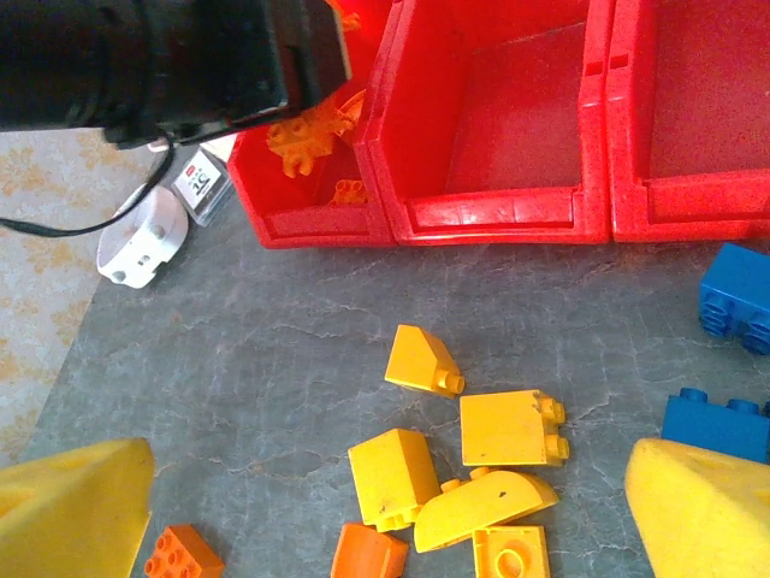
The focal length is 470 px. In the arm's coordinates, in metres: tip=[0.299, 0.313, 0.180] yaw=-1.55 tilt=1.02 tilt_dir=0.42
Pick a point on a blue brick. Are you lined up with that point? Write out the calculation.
Blue brick: pixel (736, 283)
Where the gripper would land if lowered vertically: (578, 489)
Gap right in the picture: about 0.077 m
Gap up in the picture: about 0.066 m
Picture right, in the arm's axes = (cos(yaw), sin(yaw)) = (cos(-1.55), sin(-1.55)) = (0.021, -1.000)
Picture up, in the arm's axes = (-sin(yaw), cos(yaw)) = (1.000, 0.021)
Move = gap right * picture right + gap up * picture up = 0.077 * (0.021, -1.000) + 0.066 * (1.000, 0.021) = (0.068, -0.076) m
New position = tip + move = (0.299, 0.313) + (0.068, -0.076) = (0.367, 0.237) m
Length of the move = sqrt(0.068^2 + (-0.076)^2) = 0.102 m
Lined up (within 0.02 m)? 0.102 >= 0.02, so no
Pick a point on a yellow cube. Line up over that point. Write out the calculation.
Yellow cube: pixel (394, 475)
Where the gripper would land if lowered vertically: (578, 489)
Gap right in the picture: about -0.080 m
Gap up in the picture: about 0.007 m
Picture right, in the arm's axes = (cos(yaw), sin(yaw)) = (cos(-1.55), sin(-1.55)) = (0.021, -1.000)
Picture up, in the arm's axes = (-sin(yaw), cos(yaw)) = (1.000, 0.021)
Move = gap right * picture right + gap up * picture up = -0.080 * (0.021, -1.000) + 0.007 * (1.000, 0.021) = (0.005, 0.080) m
New position = tip + move = (0.299, 0.313) + (0.005, 0.080) = (0.304, 0.393) m
Length of the move = sqrt(0.005^2 + 0.080^2) = 0.080 m
Lined up already (within 0.02 m)? 0.080 >= 0.02, so no
